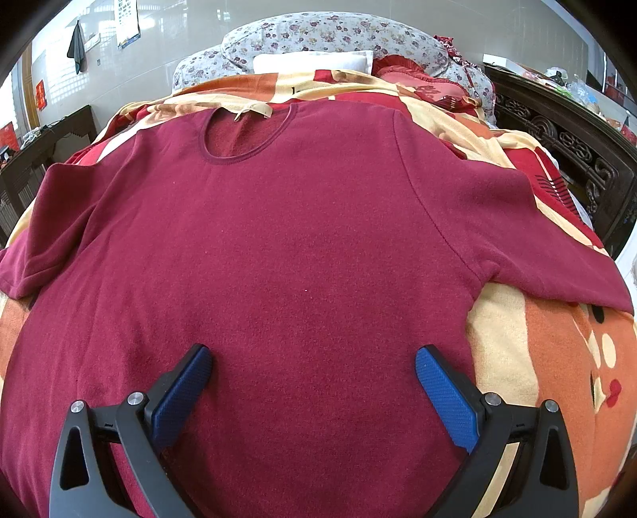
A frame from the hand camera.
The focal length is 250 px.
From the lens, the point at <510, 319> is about eleven centimetres away.
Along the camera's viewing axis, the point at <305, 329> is eleven centimetres out.
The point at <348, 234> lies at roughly thirteen centimetres from the camera.
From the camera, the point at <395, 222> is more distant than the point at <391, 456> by seven centimetres.
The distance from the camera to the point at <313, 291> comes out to twelve centimetres.
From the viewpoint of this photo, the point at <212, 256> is thirteen centimetres away.
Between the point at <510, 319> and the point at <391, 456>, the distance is eleven centimetres.
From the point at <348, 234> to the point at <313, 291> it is four centimetres.
